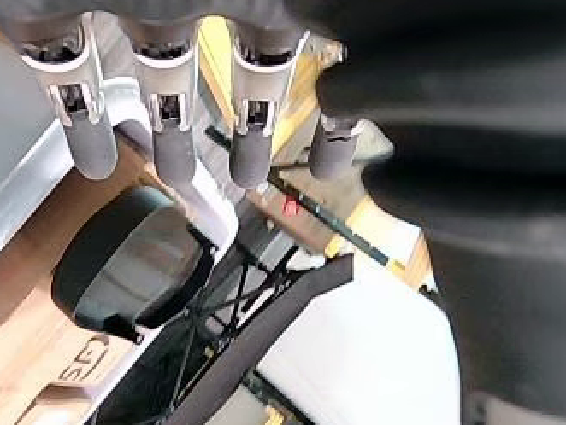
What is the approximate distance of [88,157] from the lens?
0.537 ft

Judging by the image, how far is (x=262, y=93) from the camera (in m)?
0.148

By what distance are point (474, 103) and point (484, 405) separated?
0.143ft

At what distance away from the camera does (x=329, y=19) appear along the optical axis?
72 millimetres

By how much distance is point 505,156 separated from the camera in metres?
0.061

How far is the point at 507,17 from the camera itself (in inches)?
2.18

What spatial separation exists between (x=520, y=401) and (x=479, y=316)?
12 millimetres

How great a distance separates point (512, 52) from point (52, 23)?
86 mm

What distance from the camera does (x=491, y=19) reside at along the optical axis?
0.184 feet

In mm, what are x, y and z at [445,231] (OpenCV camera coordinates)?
(20, 3, 67)

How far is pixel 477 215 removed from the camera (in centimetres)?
6.2

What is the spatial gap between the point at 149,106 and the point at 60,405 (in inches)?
21.95

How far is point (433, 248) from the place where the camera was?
0.073m

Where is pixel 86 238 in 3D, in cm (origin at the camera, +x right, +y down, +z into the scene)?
(-15.8, 2.1, 39.9)

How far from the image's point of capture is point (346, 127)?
0.145 m

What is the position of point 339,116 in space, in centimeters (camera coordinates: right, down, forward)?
(0.8, -1.4, 8.1)

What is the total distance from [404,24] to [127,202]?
37.2 centimetres

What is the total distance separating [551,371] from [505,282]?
0.012 m
